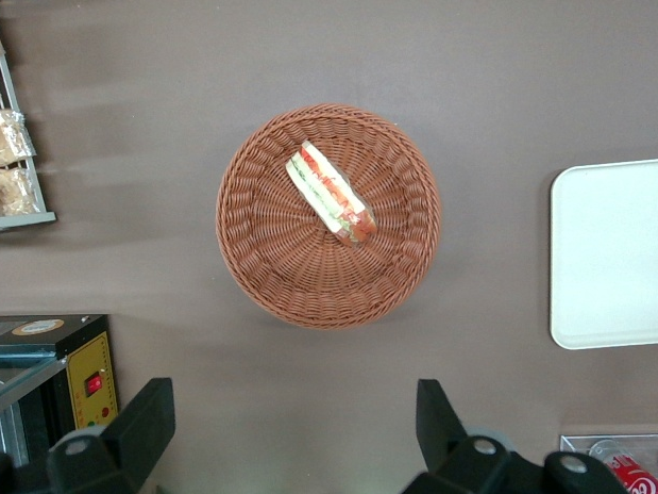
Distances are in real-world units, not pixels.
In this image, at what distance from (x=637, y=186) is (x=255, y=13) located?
0.571 meters

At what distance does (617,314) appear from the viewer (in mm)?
597

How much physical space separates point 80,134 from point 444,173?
519 mm

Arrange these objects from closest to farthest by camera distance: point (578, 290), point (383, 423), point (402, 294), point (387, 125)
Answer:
point (387, 125), point (402, 294), point (578, 290), point (383, 423)

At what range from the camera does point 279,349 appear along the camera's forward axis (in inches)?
24.74

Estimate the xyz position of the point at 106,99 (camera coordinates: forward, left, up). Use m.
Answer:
(0.576, 0.311, 0.206)

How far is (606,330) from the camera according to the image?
1.973 feet

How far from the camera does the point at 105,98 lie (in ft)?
1.890

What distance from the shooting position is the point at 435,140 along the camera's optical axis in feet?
1.866

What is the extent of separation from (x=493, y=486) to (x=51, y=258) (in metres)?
0.698

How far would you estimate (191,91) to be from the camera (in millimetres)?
570

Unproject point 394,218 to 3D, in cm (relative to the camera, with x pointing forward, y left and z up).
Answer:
(57.4, -9.2, 3.9)

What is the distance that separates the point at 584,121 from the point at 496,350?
34.3 centimetres

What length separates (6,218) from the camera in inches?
21.21

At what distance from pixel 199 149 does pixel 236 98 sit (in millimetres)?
88

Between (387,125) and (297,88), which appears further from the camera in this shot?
(297,88)

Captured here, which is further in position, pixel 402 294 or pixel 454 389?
pixel 454 389

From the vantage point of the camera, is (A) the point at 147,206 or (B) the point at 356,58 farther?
(A) the point at 147,206

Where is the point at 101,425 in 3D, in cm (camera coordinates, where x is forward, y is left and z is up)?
(59.6, 33.3, -26.0)

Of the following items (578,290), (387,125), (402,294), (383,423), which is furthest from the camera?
(383,423)

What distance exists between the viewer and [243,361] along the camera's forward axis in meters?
0.634

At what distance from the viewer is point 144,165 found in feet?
1.935

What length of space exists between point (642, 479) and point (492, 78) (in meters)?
0.579
